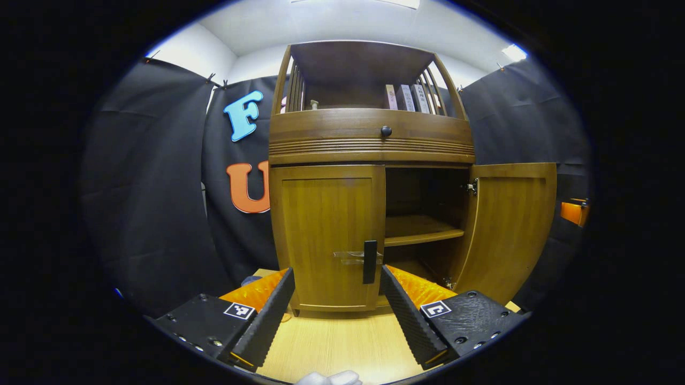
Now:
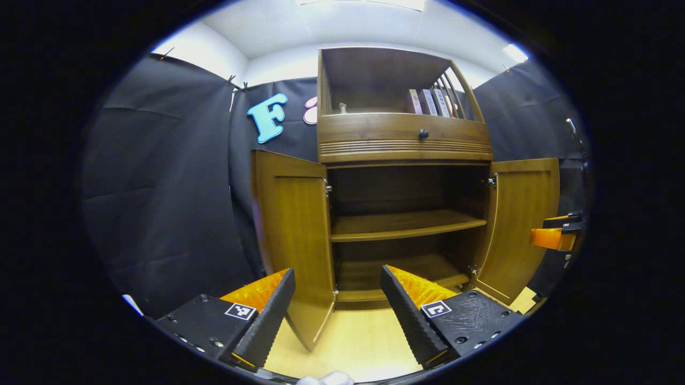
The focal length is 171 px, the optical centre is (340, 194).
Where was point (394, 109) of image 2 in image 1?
[367, 105]
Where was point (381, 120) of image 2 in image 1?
[339, 117]
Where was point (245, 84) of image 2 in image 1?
[225, 82]
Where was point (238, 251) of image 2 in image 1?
[211, 250]
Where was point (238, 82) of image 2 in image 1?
[219, 79]
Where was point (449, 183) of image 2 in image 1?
[426, 186]
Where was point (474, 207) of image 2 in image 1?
[454, 215]
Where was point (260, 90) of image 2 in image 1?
[239, 88]
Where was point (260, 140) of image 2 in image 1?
[233, 138]
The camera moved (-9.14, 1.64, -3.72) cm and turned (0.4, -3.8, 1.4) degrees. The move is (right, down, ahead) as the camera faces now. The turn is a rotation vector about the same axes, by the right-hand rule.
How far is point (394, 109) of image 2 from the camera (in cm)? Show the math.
Match in image 1: (367, 105)
Lens distortion: too large to triangulate
Depth by eye ≈ 72.8 cm
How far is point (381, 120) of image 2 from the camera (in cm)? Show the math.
Match in image 1: (339, 117)
Lens distortion: too large to triangulate
Depth by eye ≈ 39.9 cm
